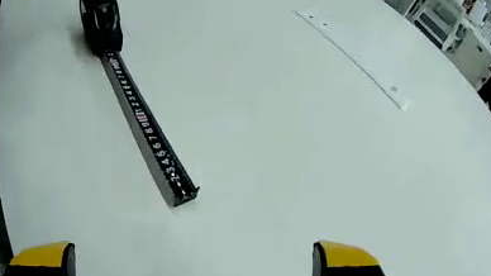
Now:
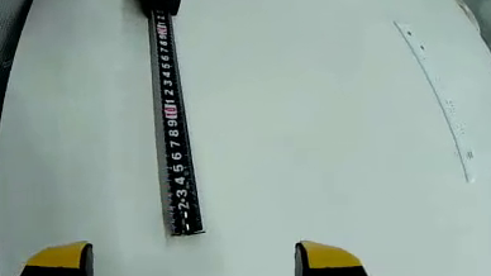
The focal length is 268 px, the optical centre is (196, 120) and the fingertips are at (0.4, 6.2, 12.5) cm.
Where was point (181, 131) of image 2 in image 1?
[154, 127]
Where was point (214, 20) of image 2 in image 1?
[153, 49]
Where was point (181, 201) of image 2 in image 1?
[172, 175]
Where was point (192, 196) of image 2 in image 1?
[180, 169]
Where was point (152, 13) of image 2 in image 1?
[103, 52]
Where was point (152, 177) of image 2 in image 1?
[143, 172]
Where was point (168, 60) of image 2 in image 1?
[127, 82]
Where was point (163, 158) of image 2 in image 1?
[148, 151]
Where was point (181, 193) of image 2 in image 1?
[170, 169]
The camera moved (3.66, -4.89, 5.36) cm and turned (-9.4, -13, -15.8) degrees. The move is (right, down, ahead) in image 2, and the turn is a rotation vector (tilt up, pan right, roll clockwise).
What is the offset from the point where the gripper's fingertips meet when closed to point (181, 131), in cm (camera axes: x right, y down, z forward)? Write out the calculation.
Same point in image 1: (154, 127)
Lens distortion: small
Without the rotation = (154, 127) rotated by (9.4, 13, 15.8) degrees = (220, 80)
Disparity in y = 80 - 131 = -51 px
Pixels from centre = 80 - 120 = -40 px
Depth = (focal length * move down - pixels from centre * move ahead) / disparity = (268 * (-4.89) - (-40) * 5.36) / (-51) = (-1310.52 - (-214.4)) / (-51) = -1096.12 / (-51) = 21.5 cm
Right of the camera = (x - centre x) * depth / focal length = (181 - 196) * 21.5 / 268 = -1.2 cm
Down from the camera = (y - centre y) * depth / focal length = (131 - 120) * 21.5 / 268 = 0.9 cm
Offset = (right, down, depth) - fingertips = (-1.2, 0.9, 21.5) - (0.4, 6.2, 12.5) = (-1.6, -5.3, 9.0) cm
Between the fingers? no
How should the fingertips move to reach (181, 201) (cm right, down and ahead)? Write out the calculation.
Same point in image 1: (172, 175)
Lens distortion: small
Without the rotation = (172, 175) rotated by (9.4, 13, 15.8) degrees = (224, 131)
Disparity in y = 131 - 201 = -70 px
Pixels from centre = 131 - 120 = 11 px
Depth = (focal length * move down - pixels from centre * move ahead) / disparity = (268 * (-4.89) - 11 * 5.36) / (-70) = (-1310.52 - 58.96) / (-70) = -1369.48 / (-70) = 19.6 cm
Right of the camera ~ -1.2 cm
Down from the camera ~ 6.1 cm
Offset = (right, down, depth) - fingertips = (-1.2, 6.1, 19.6) - (0.4, 6.2, 12.5) = (-1.6, -0.1, 7.1) cm
Between the fingers? no
